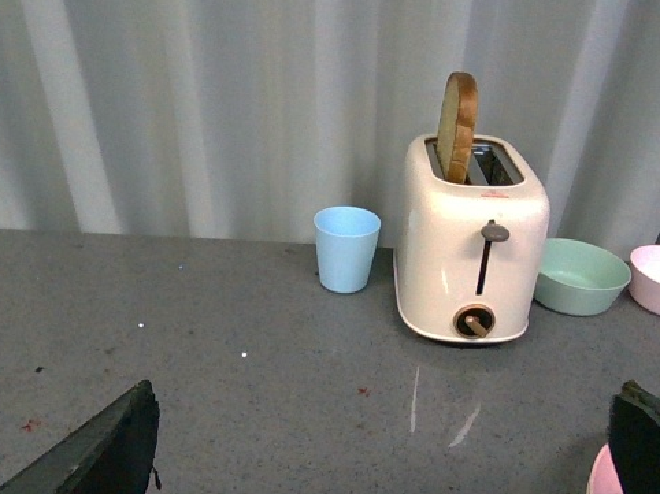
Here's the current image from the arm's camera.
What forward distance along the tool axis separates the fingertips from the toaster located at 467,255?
37.5 cm.
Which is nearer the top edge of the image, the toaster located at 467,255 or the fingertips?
The toaster located at 467,255.
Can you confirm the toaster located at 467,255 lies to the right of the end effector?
Yes.
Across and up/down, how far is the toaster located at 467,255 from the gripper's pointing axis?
Right 11.7 cm, down 15.8 cm.
